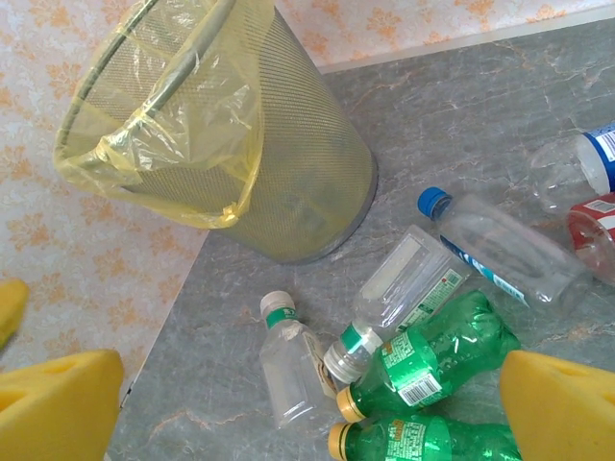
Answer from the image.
Operator: Can you tell me which way the gripper should slide sideways to avoid the green bottle @ <417, 369>?
Robot: Left.
Operator: To bring the blue-labelled bottle @ <513, 254> to the green bottle @ <417, 369>, should the robot move it toward the left or the right side of the image?
Robot: Left.
Operator: Relative to the green bottle @ <417, 369>, is the blue-labelled bottle @ <513, 254> up or down in the image?
Robot: Up.
Operator: Does moving the gripper forward 10 inches result in the fingertips stopping short of the green bottle @ <417, 369>?
Robot: No.
